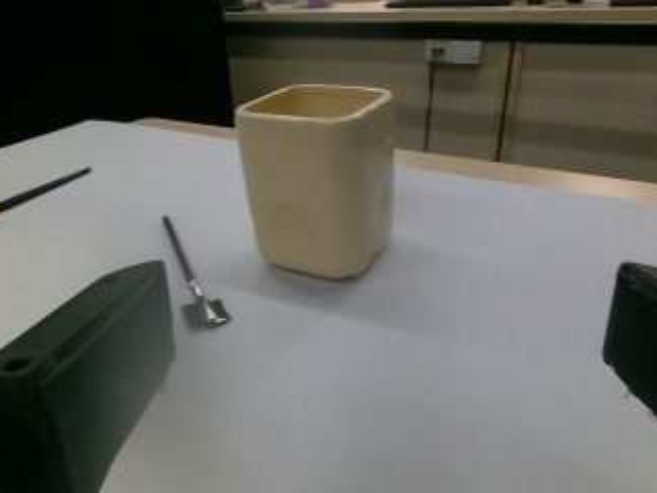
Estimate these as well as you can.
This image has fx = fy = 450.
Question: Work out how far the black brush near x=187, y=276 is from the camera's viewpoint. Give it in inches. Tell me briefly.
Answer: Roughly 12.0 inches from the viewpoint.

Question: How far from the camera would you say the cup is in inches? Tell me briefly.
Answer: Roughly 10.1 inches.

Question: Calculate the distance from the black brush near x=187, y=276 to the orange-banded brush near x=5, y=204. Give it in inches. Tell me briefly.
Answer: Around 9.9 inches, point to point.

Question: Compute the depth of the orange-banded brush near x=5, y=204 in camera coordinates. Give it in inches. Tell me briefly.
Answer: 16.5 inches or so.

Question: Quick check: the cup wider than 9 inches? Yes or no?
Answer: no

